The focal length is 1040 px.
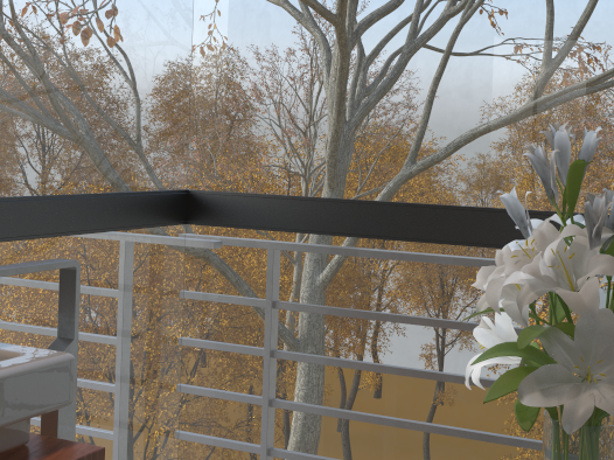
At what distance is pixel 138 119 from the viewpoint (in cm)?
1491

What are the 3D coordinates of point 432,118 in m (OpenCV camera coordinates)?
(0.58, -0.52, 4.79)

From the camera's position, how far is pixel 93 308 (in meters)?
36.9

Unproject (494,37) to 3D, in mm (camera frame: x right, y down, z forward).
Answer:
(821, -840, 4482)

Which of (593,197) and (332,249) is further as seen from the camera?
(332,249)

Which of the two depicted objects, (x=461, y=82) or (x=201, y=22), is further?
(x=201, y=22)

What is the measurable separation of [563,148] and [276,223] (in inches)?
39.2

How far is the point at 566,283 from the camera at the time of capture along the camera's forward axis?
5.97ft

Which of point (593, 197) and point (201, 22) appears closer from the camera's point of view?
point (593, 197)

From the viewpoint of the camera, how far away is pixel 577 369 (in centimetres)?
179

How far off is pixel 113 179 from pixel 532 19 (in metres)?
11.0

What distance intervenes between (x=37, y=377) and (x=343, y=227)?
1093 millimetres

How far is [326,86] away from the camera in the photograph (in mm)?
16045

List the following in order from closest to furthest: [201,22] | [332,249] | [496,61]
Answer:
1. [496,61]
2. [201,22]
3. [332,249]

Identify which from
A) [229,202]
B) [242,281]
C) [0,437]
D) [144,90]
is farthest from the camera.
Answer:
[242,281]

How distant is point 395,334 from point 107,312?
3088cm

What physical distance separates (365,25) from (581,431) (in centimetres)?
1470

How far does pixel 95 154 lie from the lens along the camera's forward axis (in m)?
14.4

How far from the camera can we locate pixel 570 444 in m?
1.85

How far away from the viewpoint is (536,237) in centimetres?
183

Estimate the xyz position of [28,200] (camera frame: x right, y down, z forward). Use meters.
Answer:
(-0.60, -0.06, 2.23)

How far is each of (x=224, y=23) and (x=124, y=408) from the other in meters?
3.27

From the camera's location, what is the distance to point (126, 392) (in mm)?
7324
